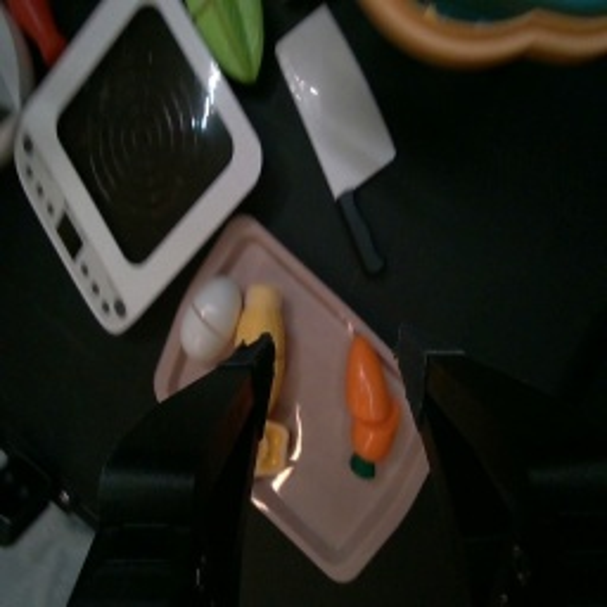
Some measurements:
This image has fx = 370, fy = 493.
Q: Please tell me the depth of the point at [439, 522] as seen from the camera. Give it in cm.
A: 31.0 cm
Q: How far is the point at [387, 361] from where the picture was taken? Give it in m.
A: 0.300 m
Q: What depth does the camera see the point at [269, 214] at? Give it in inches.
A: 12.3 in
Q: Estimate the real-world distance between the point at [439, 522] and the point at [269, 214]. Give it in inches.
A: 9.5 in
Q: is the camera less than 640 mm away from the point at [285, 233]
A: yes
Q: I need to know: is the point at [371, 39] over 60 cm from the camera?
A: no
